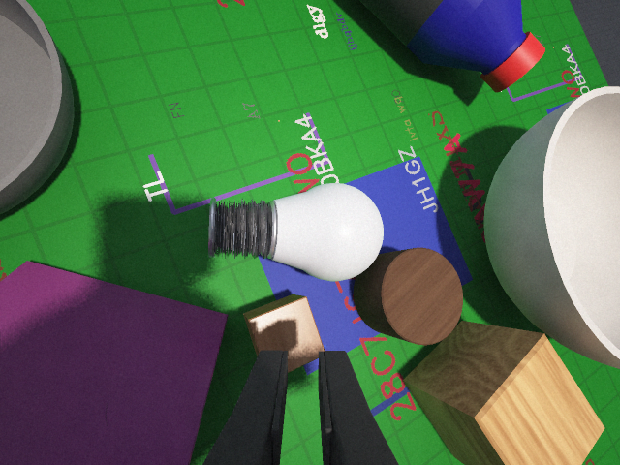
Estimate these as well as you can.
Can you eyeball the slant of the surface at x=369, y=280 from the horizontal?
90 deg.

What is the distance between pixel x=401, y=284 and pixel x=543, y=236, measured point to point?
0.060 meters.

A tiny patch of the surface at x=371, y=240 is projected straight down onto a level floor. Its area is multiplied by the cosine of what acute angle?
30 deg.

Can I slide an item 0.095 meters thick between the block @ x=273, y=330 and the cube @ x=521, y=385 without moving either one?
No.

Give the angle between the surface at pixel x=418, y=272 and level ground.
0 deg.

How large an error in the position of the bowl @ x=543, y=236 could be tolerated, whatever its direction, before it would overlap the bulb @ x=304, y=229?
0.059 meters.

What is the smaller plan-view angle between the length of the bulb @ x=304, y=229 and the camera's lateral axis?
1 deg.

